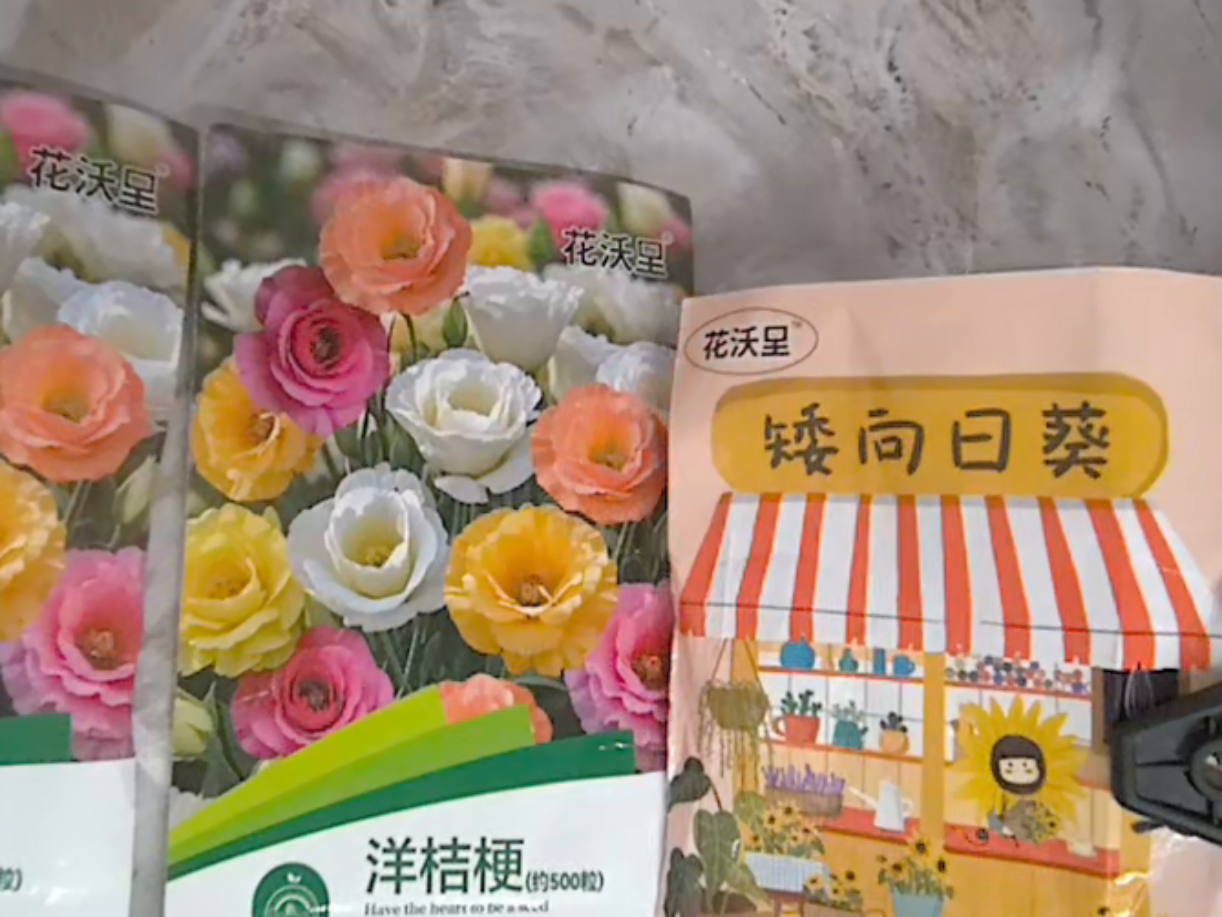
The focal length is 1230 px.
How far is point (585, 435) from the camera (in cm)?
28.7
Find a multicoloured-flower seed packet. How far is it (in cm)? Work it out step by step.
Pixel: (426, 614)
Endpoints: (185, 560), (669, 583)
Size in the image = sqrt((669 - 185)^2 + (583 - 560)^2) = 485 px
True size ≈ 10.9 cm
Depth = focal length * true size / size in the image = 1230 * 10.9 / 485 = 27.6 cm
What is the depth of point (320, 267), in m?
0.275
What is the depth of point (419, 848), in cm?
26.6
